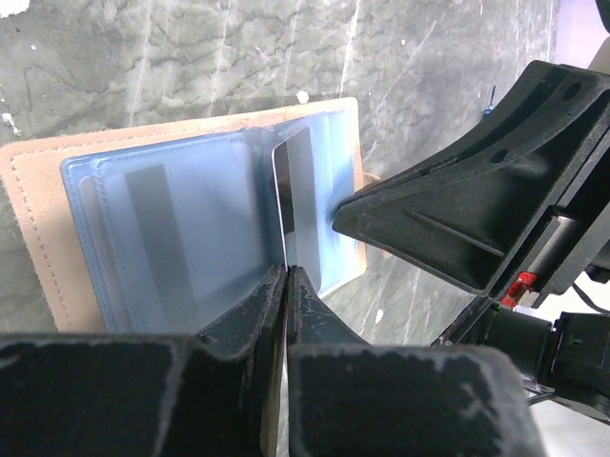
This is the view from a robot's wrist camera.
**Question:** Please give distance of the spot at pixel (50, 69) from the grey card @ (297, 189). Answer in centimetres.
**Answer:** 10.3

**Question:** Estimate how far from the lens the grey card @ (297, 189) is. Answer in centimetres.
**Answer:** 17.6

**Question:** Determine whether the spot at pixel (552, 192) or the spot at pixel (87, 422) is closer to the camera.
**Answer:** spot at pixel (87, 422)

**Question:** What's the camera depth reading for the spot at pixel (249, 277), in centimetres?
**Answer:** 16.9

